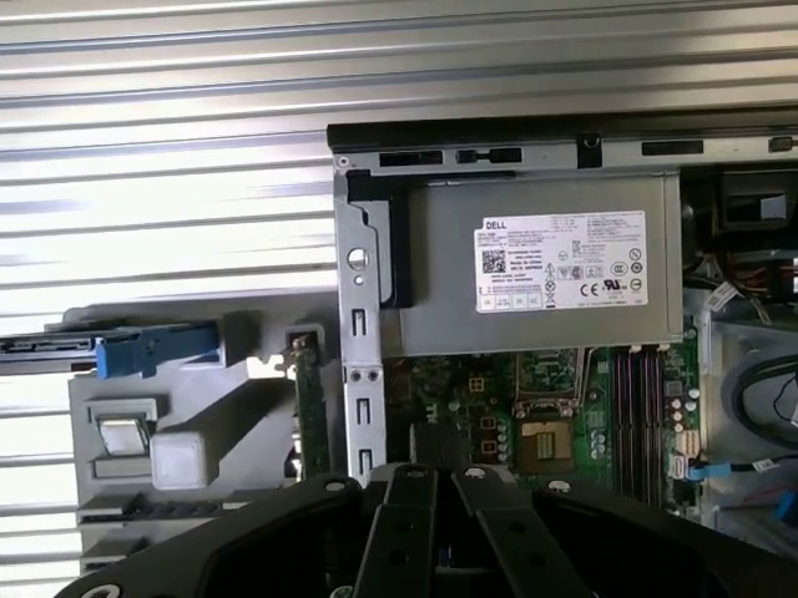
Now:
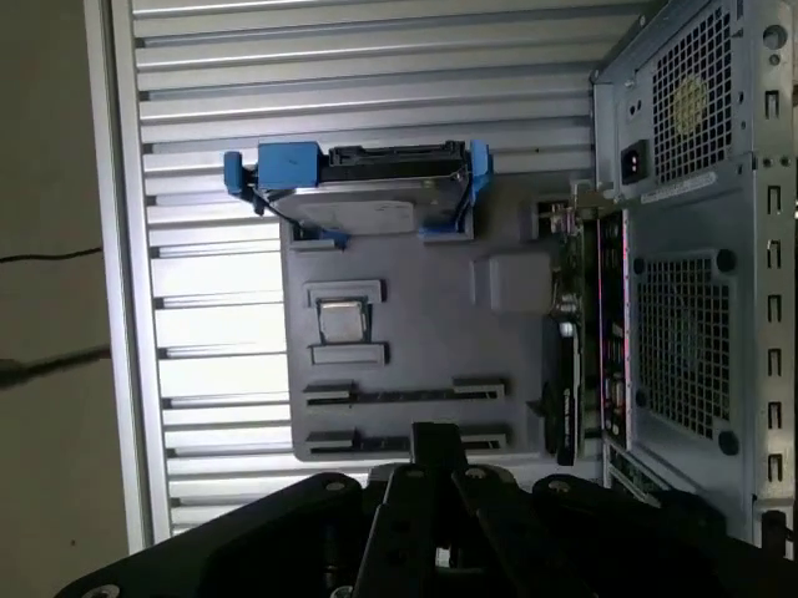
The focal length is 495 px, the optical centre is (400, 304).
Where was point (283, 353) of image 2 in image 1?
[74, 463]
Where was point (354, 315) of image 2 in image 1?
[132, 432]
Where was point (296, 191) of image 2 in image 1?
out of view
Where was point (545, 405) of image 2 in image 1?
hidden
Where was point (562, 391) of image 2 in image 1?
hidden
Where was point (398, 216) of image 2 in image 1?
hidden
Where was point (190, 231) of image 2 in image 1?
out of view
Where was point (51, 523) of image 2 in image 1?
out of view
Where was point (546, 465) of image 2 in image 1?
hidden
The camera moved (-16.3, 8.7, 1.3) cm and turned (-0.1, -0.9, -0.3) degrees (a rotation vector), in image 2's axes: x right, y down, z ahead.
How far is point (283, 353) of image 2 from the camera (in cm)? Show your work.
In image 1: (74, 463)
Lens distortion: small
With the camera's turn undone = (74, 463) rotated by (0.1, 0.9, 0.3) degrees = (84, 459)
Parallax in x = 84 - 283 = -199 px
Pixels from centre = 84 - 400 = -316 px
Depth = (focal length · move right - pixels from centre · move ahead) / parallax = (495 · (-16.3) - (-316) · 1.3) / (-199) = (-8068.5 - (-410.8)) / (-199) = -7657.7 / (-199) = 38.5 cm
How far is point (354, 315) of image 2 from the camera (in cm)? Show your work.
In image 1: (132, 432)
Lens distortion: small
With the camera's turn undone = (132, 432) rotated by (0.1, 0.9, 0.3) degrees = (141, 429)
Parallax in x = 141 - 354 = -213 px
Pixels from centre = 141 - 400 = -259 px
Depth = (focal length · move right - pixels from centre · move ahead) / parallax = (495 · (-16.3) - (-259) · 1.3) / (-213) = (-8068.5 - (-336.7)) / (-213) = -7731.8 / (-213) = 36.3 cm
